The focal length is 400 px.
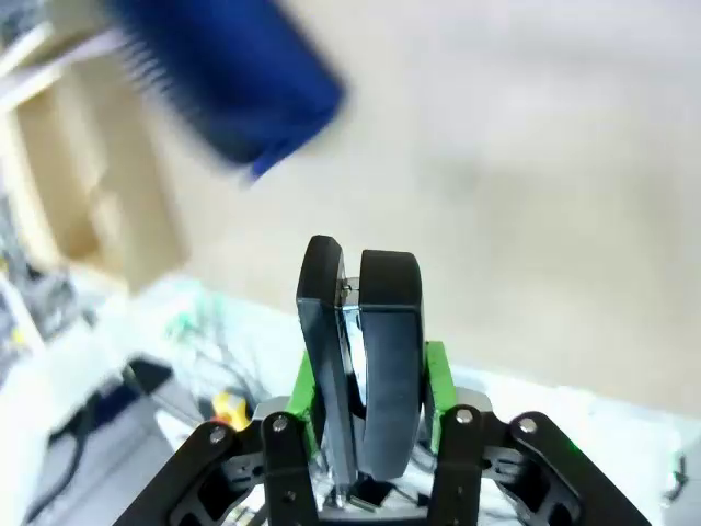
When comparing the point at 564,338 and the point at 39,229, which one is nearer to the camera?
the point at 564,338

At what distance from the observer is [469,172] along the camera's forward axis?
0.23 metres

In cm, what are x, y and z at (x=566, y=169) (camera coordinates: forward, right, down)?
(19.8, 12.3, -5.8)

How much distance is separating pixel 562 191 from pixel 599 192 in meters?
0.02

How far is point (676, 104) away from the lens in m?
0.15

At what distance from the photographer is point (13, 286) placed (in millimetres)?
1557

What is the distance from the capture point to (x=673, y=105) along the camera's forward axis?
148 millimetres

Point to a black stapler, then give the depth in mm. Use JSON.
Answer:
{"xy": [362, 330], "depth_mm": 116}

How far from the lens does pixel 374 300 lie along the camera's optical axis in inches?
4.37

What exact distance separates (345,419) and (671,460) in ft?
1.51

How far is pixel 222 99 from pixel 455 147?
136 mm

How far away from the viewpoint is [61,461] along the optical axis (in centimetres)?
264.2

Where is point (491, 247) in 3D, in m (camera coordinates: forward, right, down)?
(0.248, 0.091, -0.016)

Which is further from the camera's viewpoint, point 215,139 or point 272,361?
point 272,361

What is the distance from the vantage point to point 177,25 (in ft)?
0.61

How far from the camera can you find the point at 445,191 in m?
0.24

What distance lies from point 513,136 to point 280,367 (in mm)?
581

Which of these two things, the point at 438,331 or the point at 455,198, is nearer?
the point at 455,198
